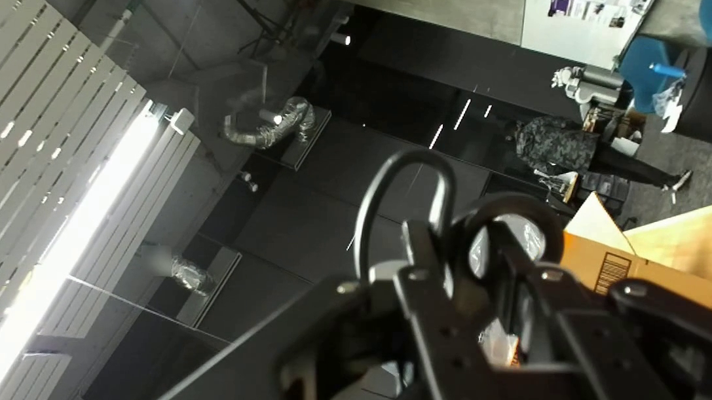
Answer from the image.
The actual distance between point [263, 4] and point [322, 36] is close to 48.1 in.
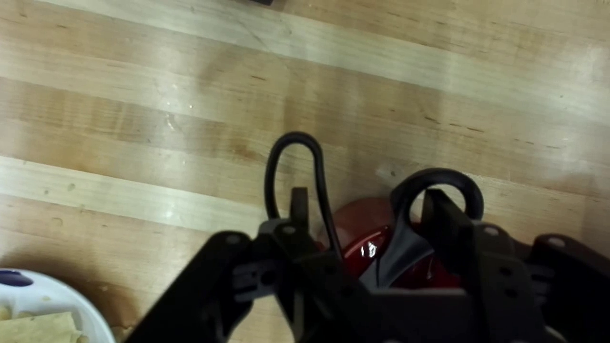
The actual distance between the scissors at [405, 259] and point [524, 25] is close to 7.2 in.
